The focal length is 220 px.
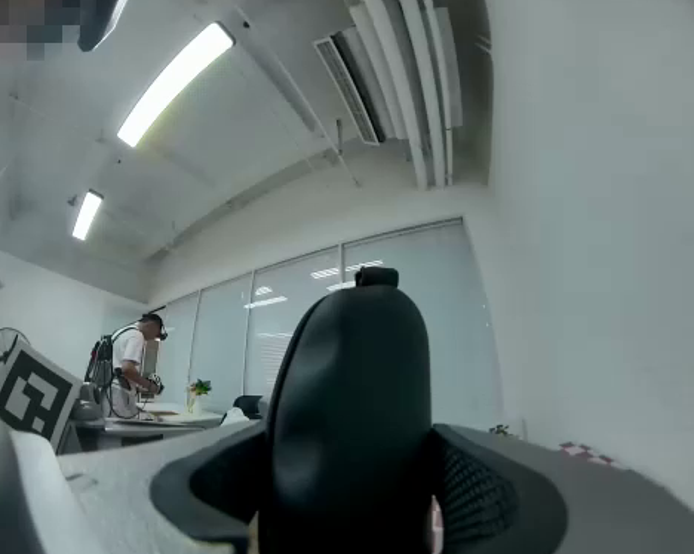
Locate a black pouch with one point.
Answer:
[347,440]

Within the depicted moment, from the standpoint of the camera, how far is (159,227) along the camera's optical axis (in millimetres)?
2964

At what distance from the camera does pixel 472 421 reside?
1110 mm

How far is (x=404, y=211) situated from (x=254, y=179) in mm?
1785

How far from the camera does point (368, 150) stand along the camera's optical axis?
2467 mm

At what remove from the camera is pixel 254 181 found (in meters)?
2.541

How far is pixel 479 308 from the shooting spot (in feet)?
4.568

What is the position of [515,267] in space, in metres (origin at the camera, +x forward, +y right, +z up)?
(1.378, 1.185, 0.106)

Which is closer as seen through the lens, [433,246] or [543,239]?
[543,239]

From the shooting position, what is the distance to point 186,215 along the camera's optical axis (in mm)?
2864

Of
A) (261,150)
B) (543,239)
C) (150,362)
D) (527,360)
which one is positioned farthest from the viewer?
(150,362)

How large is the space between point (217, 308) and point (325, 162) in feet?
7.031

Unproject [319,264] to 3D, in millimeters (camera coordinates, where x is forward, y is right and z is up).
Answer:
(2087, -254, 119)

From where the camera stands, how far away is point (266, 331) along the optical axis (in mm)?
2029

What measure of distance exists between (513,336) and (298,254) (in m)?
1.942

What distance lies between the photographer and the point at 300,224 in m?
2.390

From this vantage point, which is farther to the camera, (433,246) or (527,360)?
(433,246)

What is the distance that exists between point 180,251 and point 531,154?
4.680m
